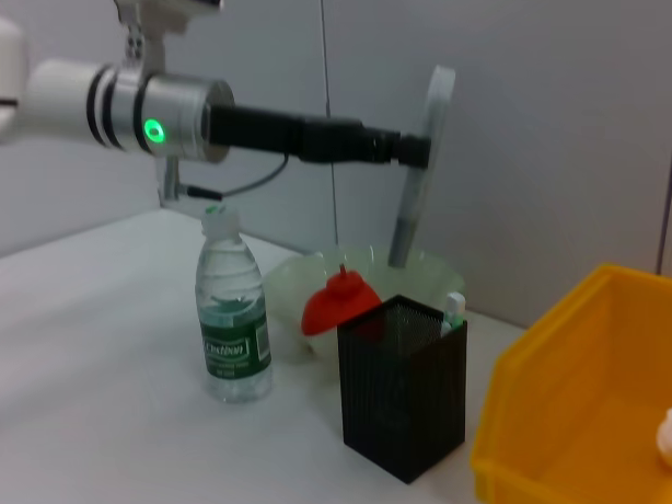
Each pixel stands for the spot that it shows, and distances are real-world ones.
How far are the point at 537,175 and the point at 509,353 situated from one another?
0.812 feet

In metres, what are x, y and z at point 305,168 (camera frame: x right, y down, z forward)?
(-0.039, -0.109, 0.863)

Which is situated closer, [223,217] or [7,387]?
[223,217]

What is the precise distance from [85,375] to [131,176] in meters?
0.489

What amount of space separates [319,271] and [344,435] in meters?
0.264

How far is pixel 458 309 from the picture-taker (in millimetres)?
504

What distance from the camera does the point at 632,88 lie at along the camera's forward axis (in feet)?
1.800

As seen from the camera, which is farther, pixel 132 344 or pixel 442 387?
pixel 132 344

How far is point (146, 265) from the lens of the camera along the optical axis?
90.5cm

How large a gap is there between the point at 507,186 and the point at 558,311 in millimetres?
202

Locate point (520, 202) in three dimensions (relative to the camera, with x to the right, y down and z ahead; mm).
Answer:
(183, -49, 655)

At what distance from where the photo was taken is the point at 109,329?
0.747 meters

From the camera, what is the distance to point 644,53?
1.750 ft

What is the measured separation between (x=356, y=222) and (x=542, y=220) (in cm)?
25.7

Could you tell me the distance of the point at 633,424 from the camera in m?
0.549

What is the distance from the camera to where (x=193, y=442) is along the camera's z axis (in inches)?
22.03

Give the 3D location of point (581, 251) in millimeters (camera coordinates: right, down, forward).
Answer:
(233, -1, 628)

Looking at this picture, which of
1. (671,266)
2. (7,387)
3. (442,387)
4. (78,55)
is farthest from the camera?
(78,55)

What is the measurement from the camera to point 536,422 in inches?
19.01

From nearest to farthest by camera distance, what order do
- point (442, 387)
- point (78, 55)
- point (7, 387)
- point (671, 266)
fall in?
point (442, 387)
point (671, 266)
point (7, 387)
point (78, 55)

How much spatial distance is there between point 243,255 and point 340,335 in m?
0.123

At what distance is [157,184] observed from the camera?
1116mm
